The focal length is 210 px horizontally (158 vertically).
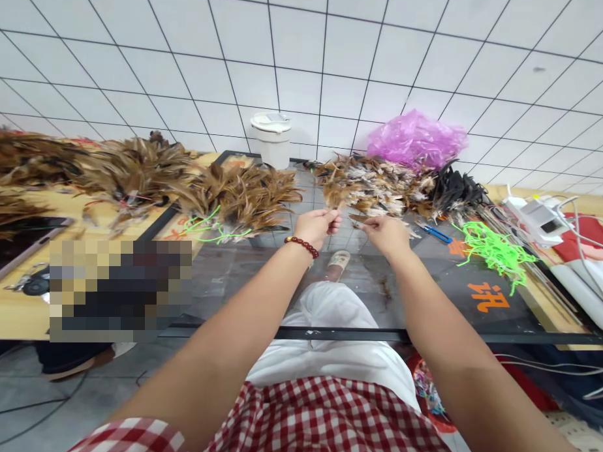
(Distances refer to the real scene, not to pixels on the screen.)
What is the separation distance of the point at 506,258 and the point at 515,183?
496mm

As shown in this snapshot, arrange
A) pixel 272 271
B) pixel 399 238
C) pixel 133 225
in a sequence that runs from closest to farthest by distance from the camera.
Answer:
pixel 272 271 → pixel 399 238 → pixel 133 225

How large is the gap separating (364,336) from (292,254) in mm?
186

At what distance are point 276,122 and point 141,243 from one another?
16.45 inches

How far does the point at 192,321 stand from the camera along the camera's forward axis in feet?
1.03

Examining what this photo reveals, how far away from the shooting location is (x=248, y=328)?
241 millimetres

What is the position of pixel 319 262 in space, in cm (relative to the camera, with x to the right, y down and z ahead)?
(10.7, 27.2, 116.1)

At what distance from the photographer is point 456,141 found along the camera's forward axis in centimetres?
47.3

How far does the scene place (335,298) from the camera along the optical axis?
58.7 centimetres

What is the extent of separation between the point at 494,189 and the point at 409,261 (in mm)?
632

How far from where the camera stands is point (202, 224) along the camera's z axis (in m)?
0.44

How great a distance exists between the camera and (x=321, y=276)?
107.5 centimetres

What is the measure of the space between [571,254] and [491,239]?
22.8cm

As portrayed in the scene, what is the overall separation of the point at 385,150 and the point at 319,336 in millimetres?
519

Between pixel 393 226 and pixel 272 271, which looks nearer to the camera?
pixel 272 271

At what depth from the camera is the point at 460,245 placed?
1.315 ft

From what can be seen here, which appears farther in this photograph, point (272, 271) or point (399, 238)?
point (399, 238)

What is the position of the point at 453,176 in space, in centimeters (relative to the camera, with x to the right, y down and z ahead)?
(41.1, -17.9, 49.2)

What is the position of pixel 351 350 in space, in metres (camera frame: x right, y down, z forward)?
(0.105, 0.346, 0.413)

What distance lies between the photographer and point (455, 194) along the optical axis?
462mm

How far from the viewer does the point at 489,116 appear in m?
0.43

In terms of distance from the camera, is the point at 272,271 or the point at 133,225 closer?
the point at 272,271

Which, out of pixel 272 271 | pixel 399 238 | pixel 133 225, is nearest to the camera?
pixel 272 271
